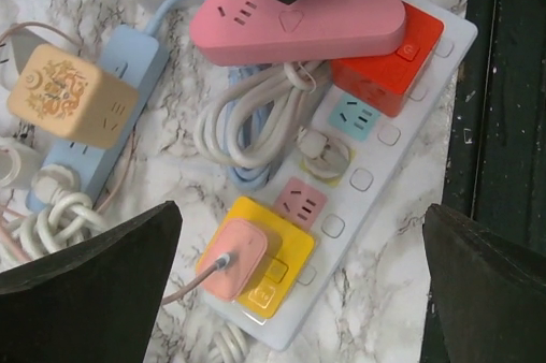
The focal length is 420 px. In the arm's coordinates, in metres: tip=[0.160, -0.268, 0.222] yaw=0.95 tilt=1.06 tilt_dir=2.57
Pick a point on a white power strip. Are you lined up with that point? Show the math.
White power strip: at (333, 212)
Going straight down, the gripper lands at: (330, 230)
Error right in the picture: about 0.003 m
Error up in the picture: about 0.013 m
Picture right, in the arm's axes = (cos(yaw), sin(yaw)) = (cos(0.95), sin(0.95)) = (0.582, 0.813)
Picture up, in the arm's axes = (-sin(yaw), cos(yaw)) = (-0.813, 0.582)
Move = error right * picture right + error up * picture up = 0.003 * (0.582, 0.813) + 0.013 * (-0.813, 0.582) = (-0.009, 0.010) m
Goal = tip + move = (0.160, -0.268) + (-0.009, 0.010) = (0.151, -0.258) m
Distance to move = sqrt((-0.009)^2 + 0.010^2) = 0.013 m
Lined up (within 0.02 m)? 0.013 < 0.02, so yes
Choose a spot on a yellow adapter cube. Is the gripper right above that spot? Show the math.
Yellow adapter cube: at (61, 93)
Going straight down, the gripper lands at: (330, 230)
Error right in the picture: about -0.183 m
Error up in the picture: about 0.091 m
Picture right, in the arm's axes = (cos(yaw), sin(yaw)) = (cos(0.95), sin(0.95)) = (0.582, 0.813)
Picture up, in the arm's axes = (-sin(yaw), cos(yaw)) = (-0.813, 0.582)
Move = error right * picture right + error up * picture up = -0.183 * (0.582, 0.813) + 0.091 * (-0.813, 0.582) = (-0.180, -0.096) m
Goal = tip + move = (0.160, -0.268) + (-0.180, -0.096) = (-0.020, -0.364) m
Distance to move = sqrt((-0.180)^2 + (-0.096)^2) = 0.204 m
Lined up (within 0.02 m)? 0.204 >= 0.02, so no
